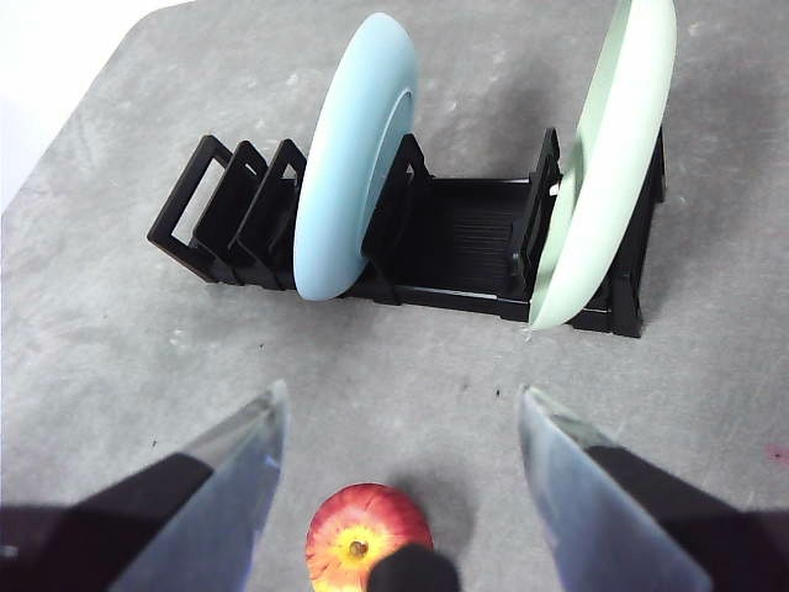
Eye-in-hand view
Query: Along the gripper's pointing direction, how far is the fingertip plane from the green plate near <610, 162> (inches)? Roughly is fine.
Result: Estimated 5 inches.
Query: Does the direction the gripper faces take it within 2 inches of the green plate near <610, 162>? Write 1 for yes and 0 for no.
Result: 0
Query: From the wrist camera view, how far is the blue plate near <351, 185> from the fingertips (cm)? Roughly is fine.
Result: Something like 20 centimetres.
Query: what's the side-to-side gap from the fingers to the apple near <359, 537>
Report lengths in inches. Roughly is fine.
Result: From here, 1 inch left.
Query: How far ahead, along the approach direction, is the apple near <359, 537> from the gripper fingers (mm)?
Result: Something like 127 millimetres.
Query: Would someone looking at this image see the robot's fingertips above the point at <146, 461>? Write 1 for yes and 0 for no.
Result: 1.
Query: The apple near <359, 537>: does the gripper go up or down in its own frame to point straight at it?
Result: It's down.
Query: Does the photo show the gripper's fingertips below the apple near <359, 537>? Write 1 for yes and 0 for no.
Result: 0.
